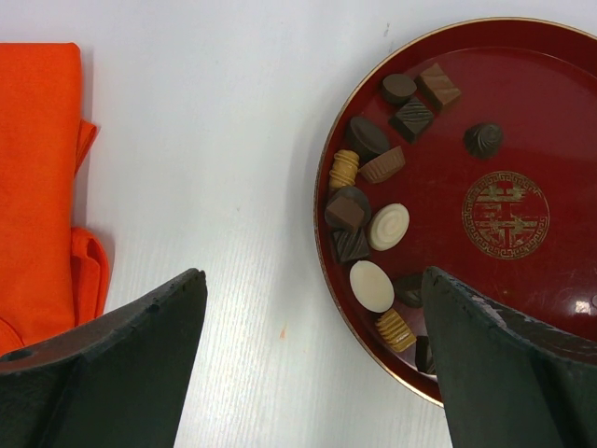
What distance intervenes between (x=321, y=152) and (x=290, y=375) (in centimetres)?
17.4

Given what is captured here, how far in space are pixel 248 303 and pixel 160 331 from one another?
0.208 meters

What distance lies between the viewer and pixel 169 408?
11.2 centimetres

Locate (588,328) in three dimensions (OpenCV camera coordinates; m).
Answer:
(0.223, 0.080, 0.296)

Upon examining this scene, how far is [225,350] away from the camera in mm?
308

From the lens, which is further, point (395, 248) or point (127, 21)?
point (127, 21)

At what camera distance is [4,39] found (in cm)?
33.7

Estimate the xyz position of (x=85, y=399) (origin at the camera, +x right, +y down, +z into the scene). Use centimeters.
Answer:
(-3.8, 3.1, 7.2)

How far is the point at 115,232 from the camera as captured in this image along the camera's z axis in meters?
0.320

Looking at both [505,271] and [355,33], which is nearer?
[505,271]

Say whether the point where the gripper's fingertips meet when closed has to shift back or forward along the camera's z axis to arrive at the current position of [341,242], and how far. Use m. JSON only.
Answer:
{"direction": "forward", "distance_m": 0.147}

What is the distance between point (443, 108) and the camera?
0.313 m

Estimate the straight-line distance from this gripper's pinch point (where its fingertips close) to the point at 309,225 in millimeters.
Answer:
168

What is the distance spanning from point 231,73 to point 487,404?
0.309m

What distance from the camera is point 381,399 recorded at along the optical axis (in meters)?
0.300

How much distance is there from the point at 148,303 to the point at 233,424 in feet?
0.764

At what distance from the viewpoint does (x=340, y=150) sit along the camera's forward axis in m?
0.306

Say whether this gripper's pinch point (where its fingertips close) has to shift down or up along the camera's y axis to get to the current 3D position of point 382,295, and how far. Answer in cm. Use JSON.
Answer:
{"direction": "down", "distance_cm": 3.3}

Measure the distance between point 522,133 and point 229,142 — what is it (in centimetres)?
23.6

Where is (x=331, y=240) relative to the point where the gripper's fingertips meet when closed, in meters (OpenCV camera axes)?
(0.020, -0.007, 0.151)

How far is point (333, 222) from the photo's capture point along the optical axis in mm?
295

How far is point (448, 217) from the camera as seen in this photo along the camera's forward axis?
31.0cm

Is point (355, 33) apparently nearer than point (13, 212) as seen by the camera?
No

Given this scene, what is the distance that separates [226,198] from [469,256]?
0.195 metres

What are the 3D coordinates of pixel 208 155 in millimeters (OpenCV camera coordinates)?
(-71, -55, 325)
